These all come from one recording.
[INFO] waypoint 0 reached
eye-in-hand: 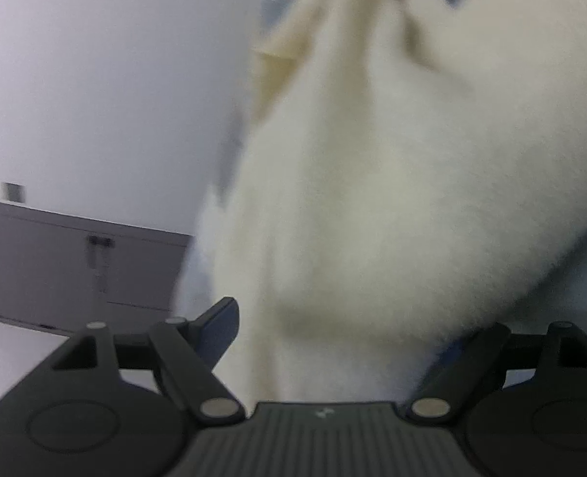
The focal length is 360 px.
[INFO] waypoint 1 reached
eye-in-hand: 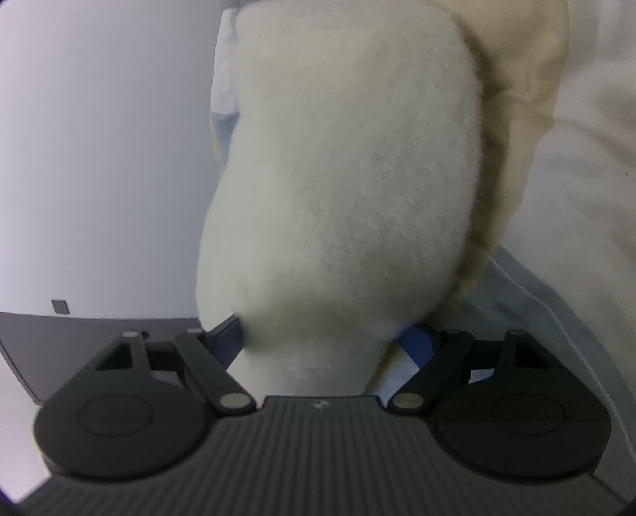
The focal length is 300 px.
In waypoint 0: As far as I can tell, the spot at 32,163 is 1149 millimetres from the camera.
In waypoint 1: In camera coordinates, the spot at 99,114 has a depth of 757 millimetres.
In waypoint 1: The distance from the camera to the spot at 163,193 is 1034 millimetres.
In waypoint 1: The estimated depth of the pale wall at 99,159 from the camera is 844 millimetres.
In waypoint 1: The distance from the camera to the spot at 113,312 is 1188 millimetres.
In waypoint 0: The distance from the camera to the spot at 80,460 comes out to 42 millimetres.
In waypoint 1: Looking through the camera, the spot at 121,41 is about 644 millimetres away.
